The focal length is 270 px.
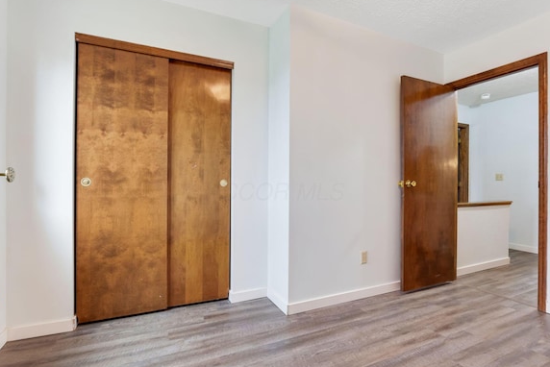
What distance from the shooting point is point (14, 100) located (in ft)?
5.93

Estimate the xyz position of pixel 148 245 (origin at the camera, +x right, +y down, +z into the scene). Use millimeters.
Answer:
(-986, 488, 2162)

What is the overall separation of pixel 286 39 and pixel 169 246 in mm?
1947

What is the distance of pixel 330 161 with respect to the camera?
2.35 m

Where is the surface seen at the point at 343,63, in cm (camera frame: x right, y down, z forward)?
(61, -105, 242)

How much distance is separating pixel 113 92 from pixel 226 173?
1025mm

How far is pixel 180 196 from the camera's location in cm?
231

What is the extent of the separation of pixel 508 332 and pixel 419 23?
2.56 meters

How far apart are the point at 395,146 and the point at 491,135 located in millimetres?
3383

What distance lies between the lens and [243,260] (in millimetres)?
2448

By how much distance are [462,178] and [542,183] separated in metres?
2.94

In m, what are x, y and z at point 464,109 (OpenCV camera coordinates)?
(3.45, -1.34, 4.90)

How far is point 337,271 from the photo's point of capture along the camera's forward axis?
2.36 metres

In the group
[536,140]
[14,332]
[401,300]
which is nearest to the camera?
[14,332]

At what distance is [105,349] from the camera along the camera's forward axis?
5.58ft

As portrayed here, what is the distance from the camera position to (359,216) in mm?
2477

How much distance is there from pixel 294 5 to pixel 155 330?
2.67 meters

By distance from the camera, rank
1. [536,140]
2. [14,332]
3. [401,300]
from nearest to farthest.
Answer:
[14,332], [401,300], [536,140]

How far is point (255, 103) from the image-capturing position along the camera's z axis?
250cm

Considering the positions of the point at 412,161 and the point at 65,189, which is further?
the point at 412,161

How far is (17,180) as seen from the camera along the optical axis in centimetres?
181

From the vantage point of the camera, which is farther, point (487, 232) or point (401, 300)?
point (487, 232)

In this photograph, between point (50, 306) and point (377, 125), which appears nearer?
point (50, 306)
